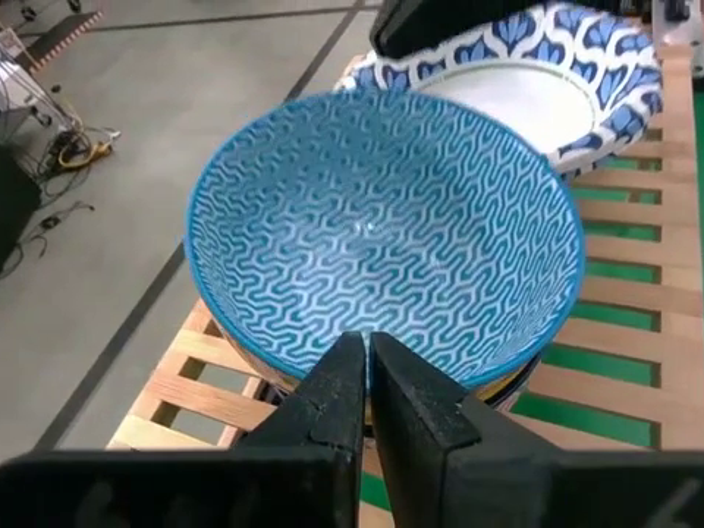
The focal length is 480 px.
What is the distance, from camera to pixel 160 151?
2.306 m

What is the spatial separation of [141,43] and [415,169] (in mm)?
3747

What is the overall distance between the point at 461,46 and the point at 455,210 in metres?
0.230

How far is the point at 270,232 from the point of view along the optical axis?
16.1 cm

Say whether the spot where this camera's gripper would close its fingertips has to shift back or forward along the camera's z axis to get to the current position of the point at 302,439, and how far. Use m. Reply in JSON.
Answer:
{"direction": "back", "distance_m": 0.050}

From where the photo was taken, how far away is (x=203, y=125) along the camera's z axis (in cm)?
238.0

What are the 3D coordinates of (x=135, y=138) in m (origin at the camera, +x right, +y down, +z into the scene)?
(-1.143, -0.662, 2.438)

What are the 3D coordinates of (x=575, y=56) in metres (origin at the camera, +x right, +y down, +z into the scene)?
(0.141, -0.131, 0.309)

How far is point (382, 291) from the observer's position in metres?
0.155

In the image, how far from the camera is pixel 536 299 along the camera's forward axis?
0.457 ft

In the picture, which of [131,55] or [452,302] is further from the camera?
[131,55]

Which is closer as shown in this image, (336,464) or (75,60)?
(336,464)

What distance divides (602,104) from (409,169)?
0.178 m

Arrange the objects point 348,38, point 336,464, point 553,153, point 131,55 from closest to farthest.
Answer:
point 336,464 < point 553,153 < point 348,38 < point 131,55

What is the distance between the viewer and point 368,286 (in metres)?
0.156

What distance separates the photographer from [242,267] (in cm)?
15.0

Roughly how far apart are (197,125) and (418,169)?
246.4 centimetres

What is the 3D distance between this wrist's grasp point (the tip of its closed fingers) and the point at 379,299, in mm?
44

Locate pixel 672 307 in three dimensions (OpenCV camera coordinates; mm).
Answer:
(145, 20, 223)

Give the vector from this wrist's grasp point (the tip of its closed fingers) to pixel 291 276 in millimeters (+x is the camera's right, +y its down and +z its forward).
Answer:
(-23, -16, 46)

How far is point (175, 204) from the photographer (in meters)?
2.014

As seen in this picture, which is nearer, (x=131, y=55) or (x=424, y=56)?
(x=424, y=56)

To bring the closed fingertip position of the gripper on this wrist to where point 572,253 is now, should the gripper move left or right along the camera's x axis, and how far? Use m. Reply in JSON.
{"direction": "right", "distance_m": 0.059}

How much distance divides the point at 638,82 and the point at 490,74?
11.3 cm

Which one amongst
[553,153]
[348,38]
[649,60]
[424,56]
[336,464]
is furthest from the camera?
[348,38]

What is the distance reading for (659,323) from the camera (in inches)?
8.71

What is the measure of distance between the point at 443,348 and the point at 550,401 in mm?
96
